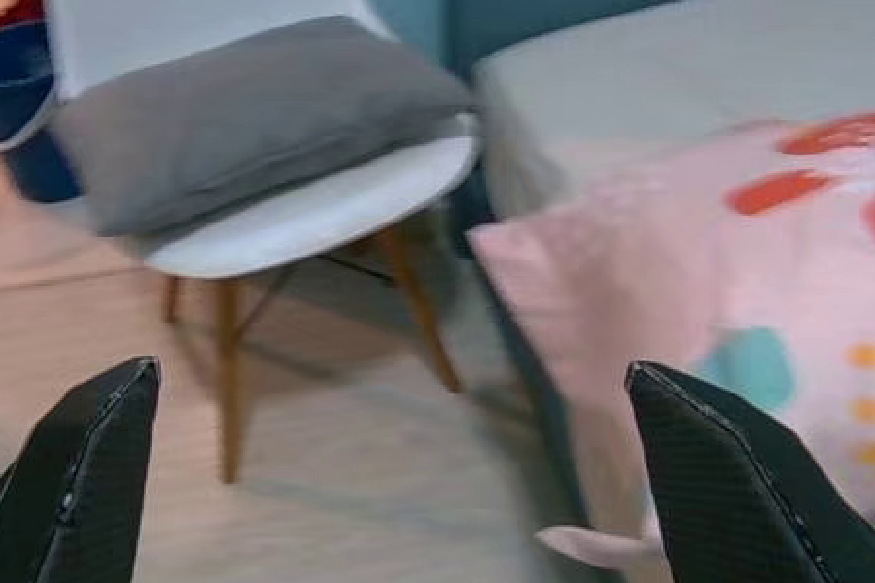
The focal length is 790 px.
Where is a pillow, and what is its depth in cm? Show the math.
Location: (177, 140)
Edge pixels: (79, 174), (422, 59)
Size in the image = sqrt((422 - 79)**2 + (174 - 59)**2) = 362 px
Physical size ~ 38.5 cm
Distance = focal length * physical size / size in the image = 790 * 38.5 / 362 = 84.0 cm
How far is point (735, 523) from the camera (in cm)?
8.4
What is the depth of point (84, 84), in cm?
95.9
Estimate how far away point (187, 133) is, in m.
0.804
